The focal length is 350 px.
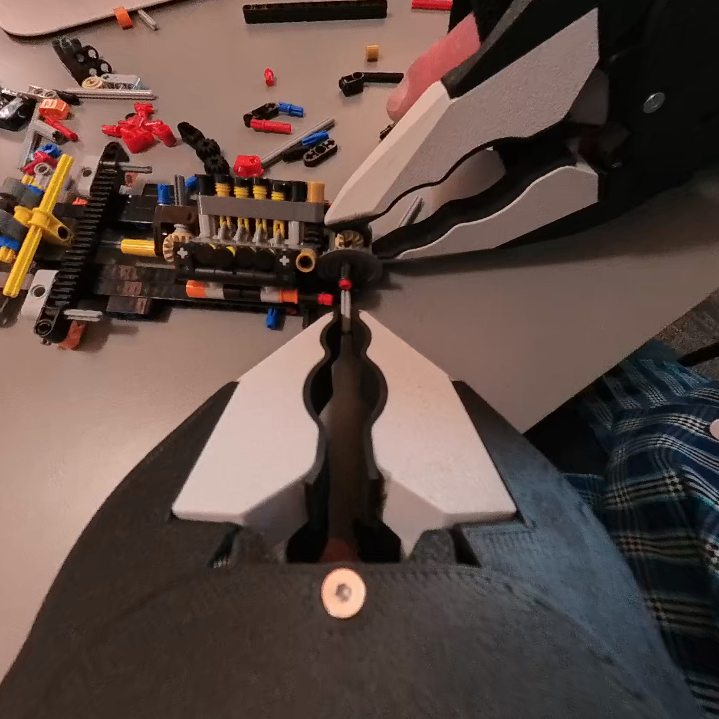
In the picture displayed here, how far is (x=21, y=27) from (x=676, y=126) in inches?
15.66

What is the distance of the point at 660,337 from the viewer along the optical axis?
38.33 inches

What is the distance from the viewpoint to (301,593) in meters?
0.050

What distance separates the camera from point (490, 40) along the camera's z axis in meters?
0.101

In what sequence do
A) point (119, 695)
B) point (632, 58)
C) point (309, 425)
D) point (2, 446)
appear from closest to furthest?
point (119, 695) → point (309, 425) → point (632, 58) → point (2, 446)

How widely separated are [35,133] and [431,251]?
0.795 feet

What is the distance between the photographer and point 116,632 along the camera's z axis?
0.045m

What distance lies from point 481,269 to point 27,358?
21.3cm

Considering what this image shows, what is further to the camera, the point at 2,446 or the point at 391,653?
the point at 2,446

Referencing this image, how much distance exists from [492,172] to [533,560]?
0.200 m

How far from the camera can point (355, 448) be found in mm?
141

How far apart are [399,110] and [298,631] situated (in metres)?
0.161

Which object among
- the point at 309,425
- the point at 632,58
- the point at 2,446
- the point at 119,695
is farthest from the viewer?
the point at 2,446

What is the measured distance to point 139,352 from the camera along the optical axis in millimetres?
152

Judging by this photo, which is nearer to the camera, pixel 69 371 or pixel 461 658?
pixel 461 658

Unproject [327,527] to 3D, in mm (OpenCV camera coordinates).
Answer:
(-12, 61, 130)

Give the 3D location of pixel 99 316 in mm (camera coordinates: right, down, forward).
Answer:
(-111, -19, 143)

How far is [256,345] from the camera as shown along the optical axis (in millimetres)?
155

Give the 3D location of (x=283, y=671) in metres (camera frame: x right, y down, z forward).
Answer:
(-0.009, 0.038, 0.043)

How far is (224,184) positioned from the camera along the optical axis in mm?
143

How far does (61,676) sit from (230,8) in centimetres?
37.4

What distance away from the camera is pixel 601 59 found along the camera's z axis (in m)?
0.109

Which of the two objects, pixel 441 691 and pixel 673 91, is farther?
pixel 673 91
